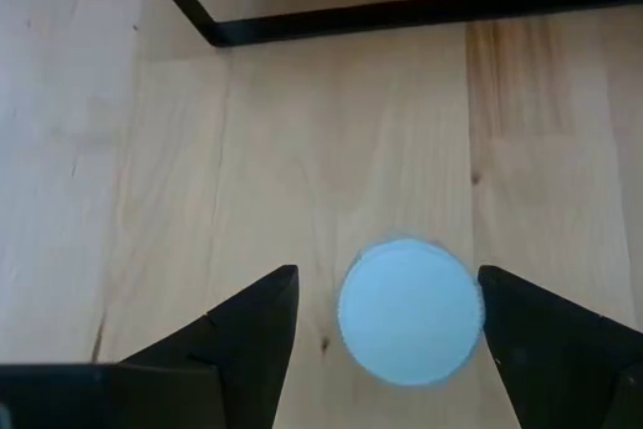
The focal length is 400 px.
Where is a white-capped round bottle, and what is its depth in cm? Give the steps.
Pixel: (411, 312)
Endpoints: (343, 279), (474, 345)
Span in pixels = √((474 - 343)² + (345 - 279)²) = 147 px
Actual span ≈ 2.7 cm
Distance = focal length × actual span / span in pixels = 400 × 2.7 / 147 = 7.3 cm
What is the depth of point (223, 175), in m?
0.16
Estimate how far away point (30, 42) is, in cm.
19.2
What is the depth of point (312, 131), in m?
0.15
